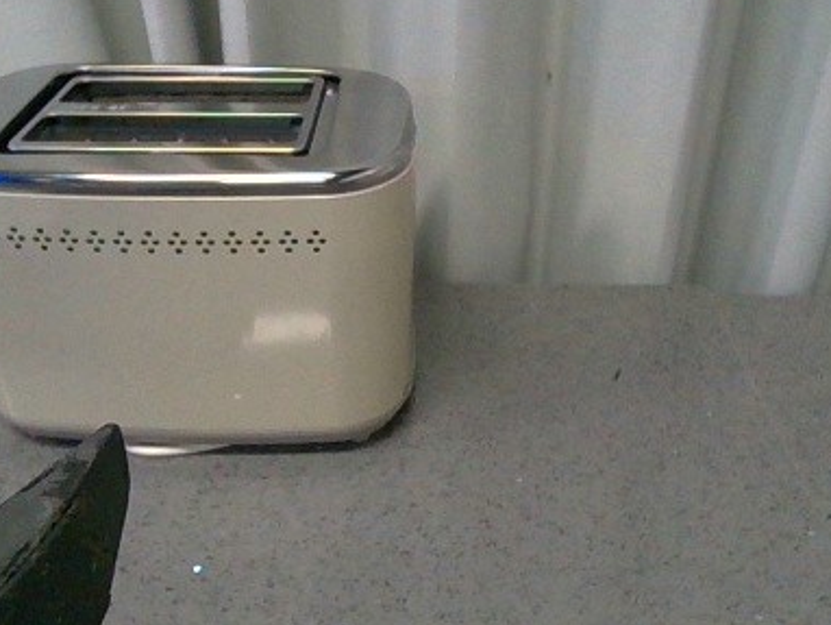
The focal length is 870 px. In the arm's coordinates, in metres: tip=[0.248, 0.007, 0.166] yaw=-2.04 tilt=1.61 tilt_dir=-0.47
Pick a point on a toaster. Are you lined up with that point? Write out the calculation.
Toaster: at (188, 268)
Going straight down, the gripper lands: below the image
Error right in the image ≈ -0.114 m
Error up in the image ≈ 0.294 m
Image right, in the arm's axes = (cos(yaw), sin(yaw)) = (cos(-2.04), sin(-2.04)) = (-0.452, -0.892)
Image up, in the arm's axes = (-sin(yaw), cos(yaw)) = (0.892, -0.452)
Move = error right × image right + error up × image up = -0.114 × (-0.452, -0.892) + 0.294 × (0.892, -0.452) = (0.314, -0.031) m
Target = tip + move = (0.248, 0.007) + (0.314, -0.031) = (0.562, -0.024) m
Length of the move = √(0.314² + (-0.031)²) = 0.316 m
Lined up (within 0.02 m)? 0.316 ≥ 0.02, so no
